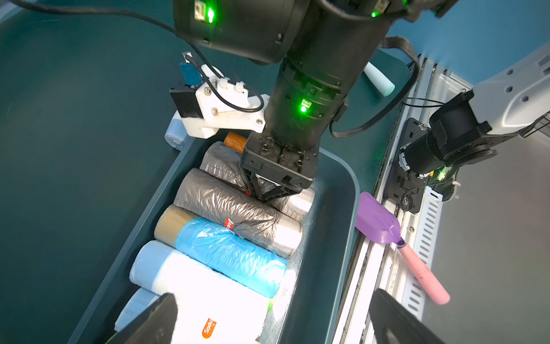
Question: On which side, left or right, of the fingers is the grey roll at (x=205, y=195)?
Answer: left

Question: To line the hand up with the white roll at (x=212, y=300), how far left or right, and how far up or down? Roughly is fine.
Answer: left 61mm; down 102mm

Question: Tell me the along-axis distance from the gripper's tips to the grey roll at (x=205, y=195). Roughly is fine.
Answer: 128mm

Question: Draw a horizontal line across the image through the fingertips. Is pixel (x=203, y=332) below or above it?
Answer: below

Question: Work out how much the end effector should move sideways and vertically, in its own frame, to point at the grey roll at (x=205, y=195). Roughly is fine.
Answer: left 75mm; down 20mm

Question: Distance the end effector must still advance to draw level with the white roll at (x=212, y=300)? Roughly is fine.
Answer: 67mm

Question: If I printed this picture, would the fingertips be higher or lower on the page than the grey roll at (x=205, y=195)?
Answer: lower

